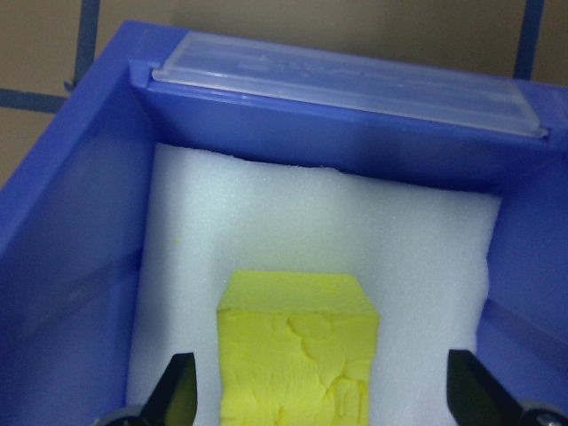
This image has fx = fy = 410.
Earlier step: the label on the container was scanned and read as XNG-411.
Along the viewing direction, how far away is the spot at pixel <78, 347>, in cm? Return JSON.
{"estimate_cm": 15.5}
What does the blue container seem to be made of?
Hard plastic
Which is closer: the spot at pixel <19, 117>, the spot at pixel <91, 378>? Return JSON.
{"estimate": "spot at pixel <91, 378>"}
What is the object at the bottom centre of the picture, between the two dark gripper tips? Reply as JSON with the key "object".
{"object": "yellow block"}
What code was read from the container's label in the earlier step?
The code read from the label was XNG-411.
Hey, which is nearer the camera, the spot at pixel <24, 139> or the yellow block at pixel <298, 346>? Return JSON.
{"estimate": "yellow block at pixel <298, 346>"}
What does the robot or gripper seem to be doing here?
It seems to be picking up an object from a container or placing it there.
